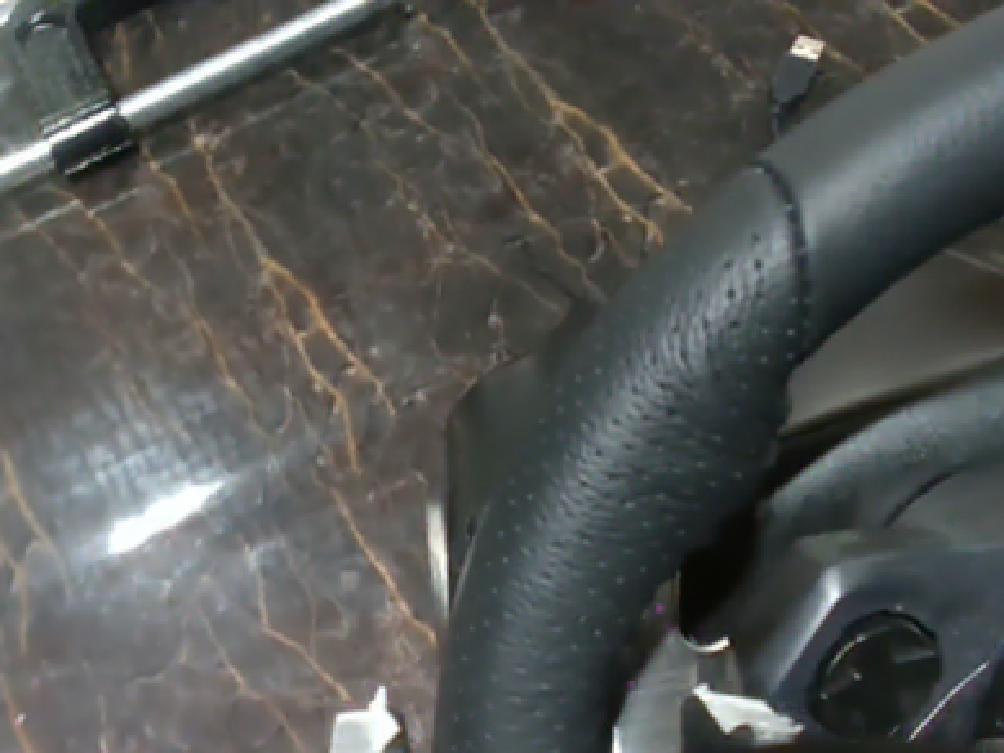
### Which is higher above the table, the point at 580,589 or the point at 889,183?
the point at 889,183

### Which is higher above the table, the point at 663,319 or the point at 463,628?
the point at 663,319

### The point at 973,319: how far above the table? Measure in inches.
5.4 inches

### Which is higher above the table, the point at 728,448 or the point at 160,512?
the point at 728,448

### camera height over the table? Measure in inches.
16.0 inches

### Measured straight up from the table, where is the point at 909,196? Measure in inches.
10.2 inches

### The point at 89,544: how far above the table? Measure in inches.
0.0 inches

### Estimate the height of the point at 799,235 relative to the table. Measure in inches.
10.2 inches

